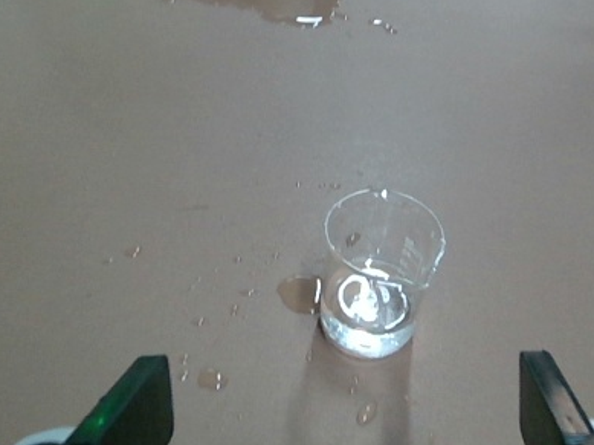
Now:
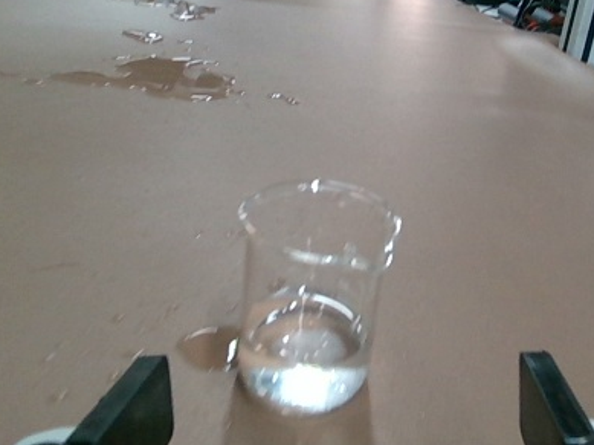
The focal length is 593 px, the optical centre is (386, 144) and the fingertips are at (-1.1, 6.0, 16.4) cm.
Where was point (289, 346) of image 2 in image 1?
[354, 308]
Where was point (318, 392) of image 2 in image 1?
[373, 345]
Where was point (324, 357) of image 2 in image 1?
[381, 318]
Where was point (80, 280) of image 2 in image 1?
[210, 222]
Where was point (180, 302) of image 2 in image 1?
[282, 249]
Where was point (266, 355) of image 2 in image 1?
[337, 311]
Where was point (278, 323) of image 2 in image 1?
[349, 287]
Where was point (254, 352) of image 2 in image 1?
[329, 306]
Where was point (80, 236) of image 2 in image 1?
[209, 179]
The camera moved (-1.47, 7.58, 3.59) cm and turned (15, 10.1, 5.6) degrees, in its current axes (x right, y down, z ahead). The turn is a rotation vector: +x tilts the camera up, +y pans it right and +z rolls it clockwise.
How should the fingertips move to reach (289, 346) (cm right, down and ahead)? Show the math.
In image 1: (354, 308)
Lens distortion: small
Without the rotation = (354, 308) rotated by (-15, -10.1, -5.6) degrees = (263, 508)
Parallax in y = 508 - 346 = 162 px
Pixels from centre = 508 - 144 = 364 px
Depth = (focal length × move down - pixels from centre × move ahead) / parallax = (593 × 7.58 - 364 × 3.59) / 162 = (4494.94 - 1306.76) / 162 = 3188.18 / 162 = 19.7 cm
Right of the camera = (x - centre x) × depth / focal length = (289 - 386) × 19.7 / 593 = -3.2 cm
Down from the camera = (y - centre y) × depth / focal length = (346 - 144) × 19.7 / 593 = 6.7 cm
Offset = (right, down, depth) - fingertips = (-3.2, 6.7, 19.7) - (-1.1, 6.0, 16.4) = (-2.1, 0.7, 3.3) cm
Would the fingertips close on that exact spot? no
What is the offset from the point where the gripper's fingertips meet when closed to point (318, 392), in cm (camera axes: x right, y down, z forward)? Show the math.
In image 1: (373, 345)
Lens distortion: small
Without the rotation = (373, 345) rotated by (-15, -10.1, -5.6) degrees = (289, 552)
Parallax in y = 552 - 392 = 160 px
Pixels from centre = 552 - 144 = 408 px
Depth = (focal length × move down - pixels from centre × move ahead) / parallax = (593 × 7.58 - 408 × 3.59) / 160 = (4494.94 - 1464.72) / 160 = 3030.22 / 160 = 18.9 cm
Right of the camera = (x - centre x) × depth / focal length = (318 - 386) × 18.9 / 593 = -2.2 cm
Down from the camera = (y - centre y) × depth / focal length = (392 - 144) × 18.9 / 593 = 7.9 cm
Offset = (right, down, depth) - fingertips = (-2.2, 7.9, 18.9) - (-1.1, 6.0, 16.4) = (-1.1, 1.9, 2.5) cm
Would the fingertips close on that exact spot? no
